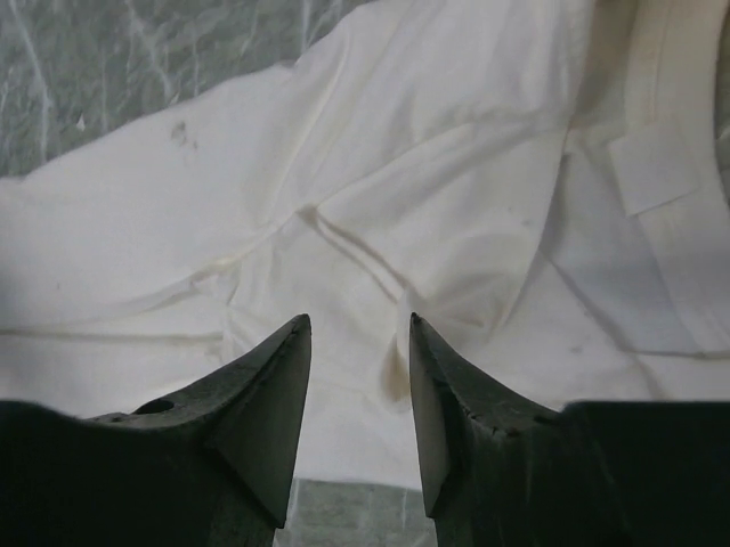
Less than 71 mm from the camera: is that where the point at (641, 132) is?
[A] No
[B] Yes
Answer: [A] No
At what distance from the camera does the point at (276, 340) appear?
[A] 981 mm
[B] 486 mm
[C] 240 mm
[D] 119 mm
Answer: [D] 119 mm
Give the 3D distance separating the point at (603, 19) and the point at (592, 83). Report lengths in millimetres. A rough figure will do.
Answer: 23 mm.
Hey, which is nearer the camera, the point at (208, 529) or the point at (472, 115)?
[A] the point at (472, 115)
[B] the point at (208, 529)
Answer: [B] the point at (208, 529)
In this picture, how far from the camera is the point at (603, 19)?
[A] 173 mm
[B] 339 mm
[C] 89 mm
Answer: [A] 173 mm
